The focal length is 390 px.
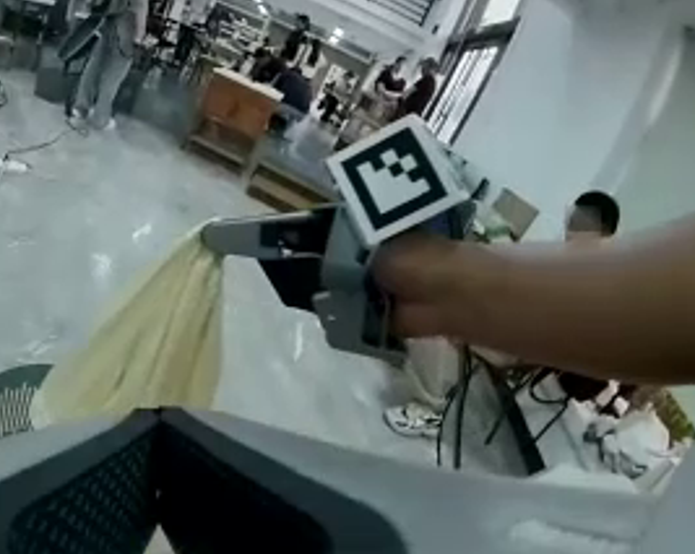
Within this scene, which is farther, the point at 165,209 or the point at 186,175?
the point at 186,175

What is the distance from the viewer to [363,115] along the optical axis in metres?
4.859

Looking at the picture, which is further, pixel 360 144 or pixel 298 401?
pixel 298 401

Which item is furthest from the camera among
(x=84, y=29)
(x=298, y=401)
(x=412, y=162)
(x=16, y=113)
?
(x=84, y=29)

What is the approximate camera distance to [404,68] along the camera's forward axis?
5.097 metres

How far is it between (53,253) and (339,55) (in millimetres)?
4709

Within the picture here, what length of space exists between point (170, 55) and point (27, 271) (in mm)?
3691

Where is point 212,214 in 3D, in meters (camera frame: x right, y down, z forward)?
(-0.823, -0.388, 2.367)

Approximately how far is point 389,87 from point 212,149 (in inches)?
114.78

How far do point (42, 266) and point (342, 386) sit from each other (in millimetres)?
1343

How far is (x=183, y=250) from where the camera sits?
298mm

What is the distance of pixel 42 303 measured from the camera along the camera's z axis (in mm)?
1052

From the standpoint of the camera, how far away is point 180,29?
3.693m

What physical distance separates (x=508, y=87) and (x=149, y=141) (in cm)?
363.6

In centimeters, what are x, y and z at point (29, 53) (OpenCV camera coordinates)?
(-303.3, -232.5, 268.5)

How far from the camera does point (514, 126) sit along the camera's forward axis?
12.416ft

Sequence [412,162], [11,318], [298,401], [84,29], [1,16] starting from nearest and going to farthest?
[412,162]
[11,318]
[298,401]
[84,29]
[1,16]

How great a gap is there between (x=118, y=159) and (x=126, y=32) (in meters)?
1.051

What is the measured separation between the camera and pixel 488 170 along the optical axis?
395.3cm

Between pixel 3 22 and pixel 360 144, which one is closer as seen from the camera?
pixel 360 144

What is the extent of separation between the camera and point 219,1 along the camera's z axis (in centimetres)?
387.7

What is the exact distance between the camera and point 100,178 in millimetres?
1910

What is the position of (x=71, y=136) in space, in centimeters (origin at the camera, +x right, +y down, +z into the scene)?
(-181.0, -96.3, 210.7)
